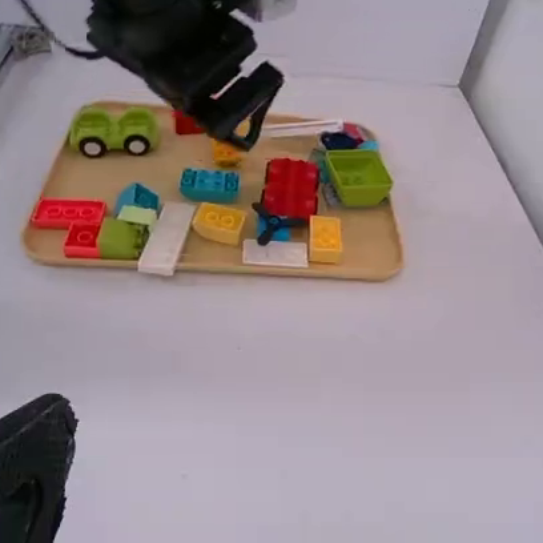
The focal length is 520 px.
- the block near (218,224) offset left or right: 10.7 centimeters left.
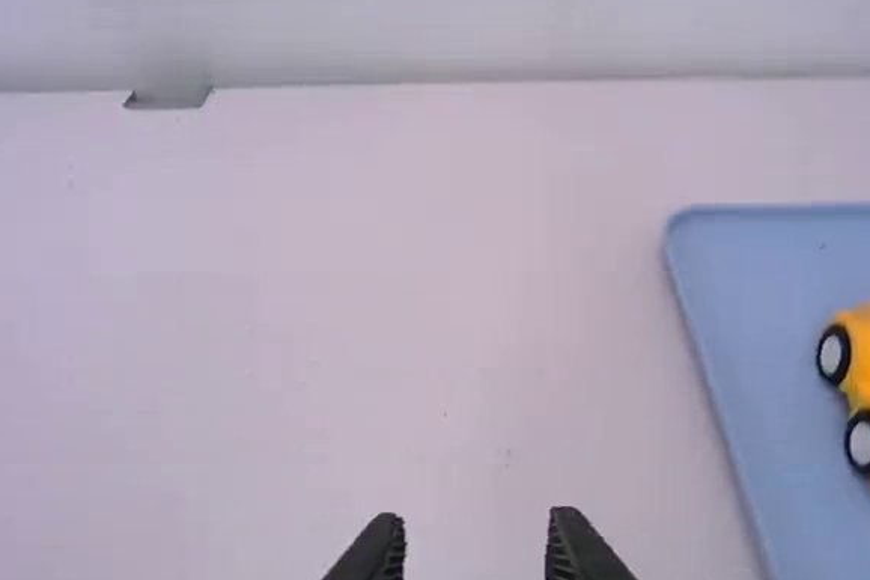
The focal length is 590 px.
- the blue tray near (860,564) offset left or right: 15.1 centimeters right.
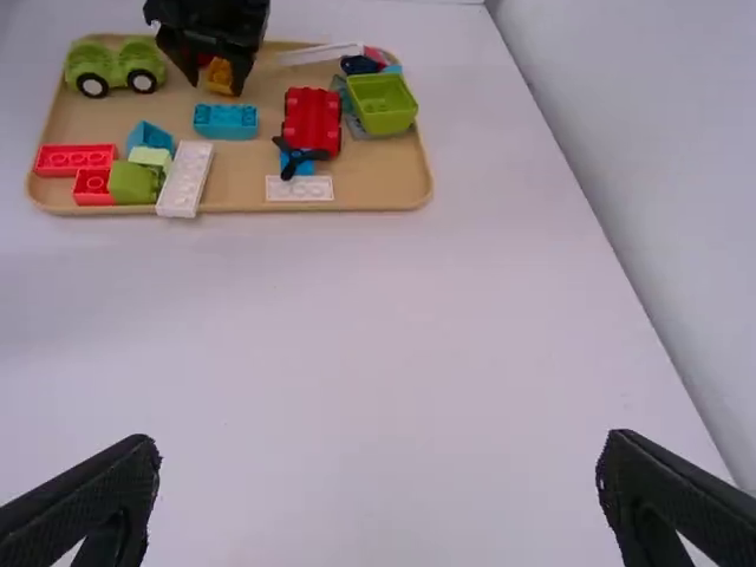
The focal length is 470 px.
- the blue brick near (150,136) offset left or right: 22.3 centimeters left.
